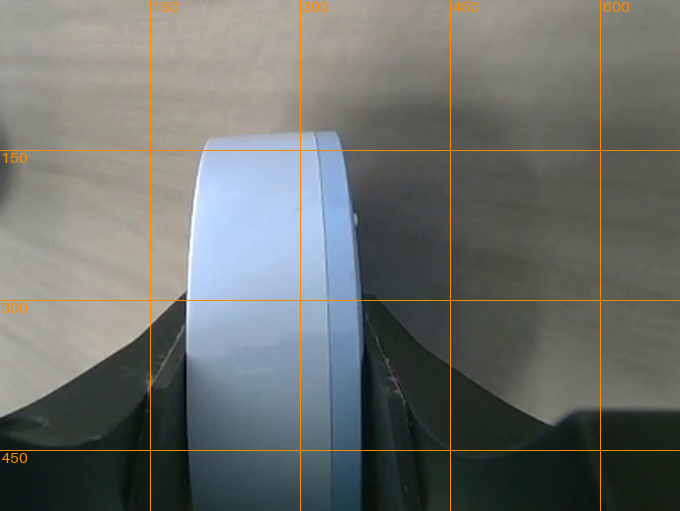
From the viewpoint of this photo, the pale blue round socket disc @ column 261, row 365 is 4 inches away.
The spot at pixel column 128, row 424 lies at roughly 3 inches from the camera.
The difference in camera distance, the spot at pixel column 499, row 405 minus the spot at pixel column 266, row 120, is -5 inches.
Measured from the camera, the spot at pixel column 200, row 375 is 4 inches away.
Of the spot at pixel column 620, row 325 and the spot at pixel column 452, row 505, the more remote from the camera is the spot at pixel column 620, row 325.
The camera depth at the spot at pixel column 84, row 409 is 3 inches.
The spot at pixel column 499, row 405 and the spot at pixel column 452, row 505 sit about 1 inch from each other.
